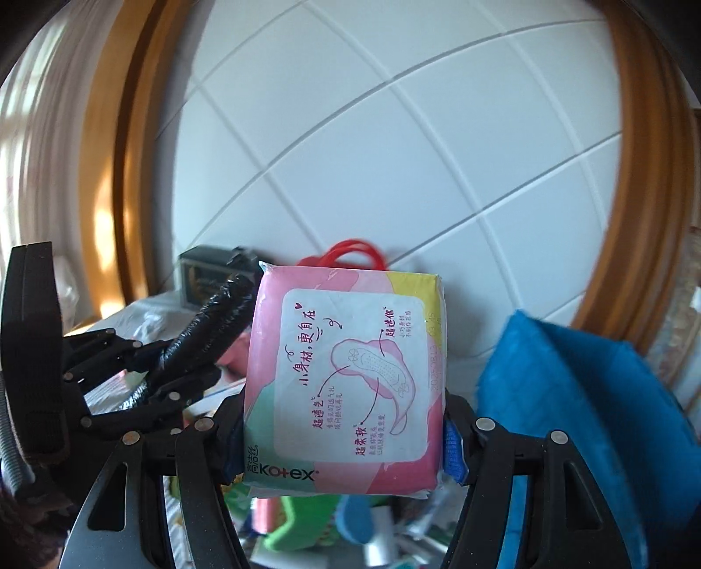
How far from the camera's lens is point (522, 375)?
334 millimetres

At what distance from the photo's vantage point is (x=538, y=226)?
593 millimetres

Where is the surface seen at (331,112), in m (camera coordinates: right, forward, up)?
(-0.036, 0.570, 0.475)

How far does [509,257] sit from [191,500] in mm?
800

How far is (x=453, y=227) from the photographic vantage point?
64.8 cm

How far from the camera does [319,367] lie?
3.10 inches

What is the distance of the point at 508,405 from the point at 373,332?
0.396 meters

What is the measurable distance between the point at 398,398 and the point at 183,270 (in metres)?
0.797

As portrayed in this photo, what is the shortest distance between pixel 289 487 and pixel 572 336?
0.594 m

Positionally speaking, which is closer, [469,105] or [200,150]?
[469,105]

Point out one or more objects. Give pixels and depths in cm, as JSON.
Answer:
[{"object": "pink pad packet", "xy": [346, 381], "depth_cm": 7.8}]

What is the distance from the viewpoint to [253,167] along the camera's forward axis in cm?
65.8

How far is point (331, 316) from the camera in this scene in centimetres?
8.3

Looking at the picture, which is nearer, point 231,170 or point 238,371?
point 238,371

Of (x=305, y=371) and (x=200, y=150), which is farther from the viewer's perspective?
(x=200, y=150)

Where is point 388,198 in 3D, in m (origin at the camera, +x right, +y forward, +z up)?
(0.110, 0.647, 0.256)

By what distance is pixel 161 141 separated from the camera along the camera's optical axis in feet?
2.101

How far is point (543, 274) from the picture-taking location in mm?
644
